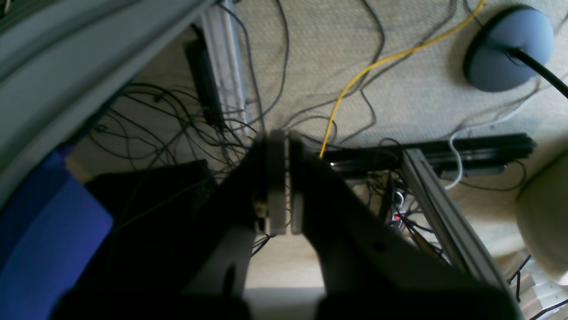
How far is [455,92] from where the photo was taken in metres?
0.624

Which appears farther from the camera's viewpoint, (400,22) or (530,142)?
(530,142)

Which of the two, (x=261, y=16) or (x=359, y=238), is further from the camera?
(x=261, y=16)

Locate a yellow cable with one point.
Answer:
(368, 67)

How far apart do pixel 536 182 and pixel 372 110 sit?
61.4cm

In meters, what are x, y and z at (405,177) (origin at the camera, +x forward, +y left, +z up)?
(0.683, -0.340, -0.048)

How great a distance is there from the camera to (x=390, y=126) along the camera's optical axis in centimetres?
68.9

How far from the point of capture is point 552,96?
24.35 inches

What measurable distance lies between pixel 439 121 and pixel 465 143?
0.119m

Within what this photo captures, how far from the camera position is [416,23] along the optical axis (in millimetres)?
517

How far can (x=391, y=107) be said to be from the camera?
65.2cm

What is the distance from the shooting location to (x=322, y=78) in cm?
60.1

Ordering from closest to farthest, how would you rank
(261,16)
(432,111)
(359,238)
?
(359,238)
(261,16)
(432,111)

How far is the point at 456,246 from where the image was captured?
469 millimetres

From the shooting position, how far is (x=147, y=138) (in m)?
0.735

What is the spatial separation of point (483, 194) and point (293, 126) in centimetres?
68.6

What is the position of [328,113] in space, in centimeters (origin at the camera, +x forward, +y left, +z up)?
(66.6, -11.9, 12.9)

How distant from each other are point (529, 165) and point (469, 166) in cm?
23.1
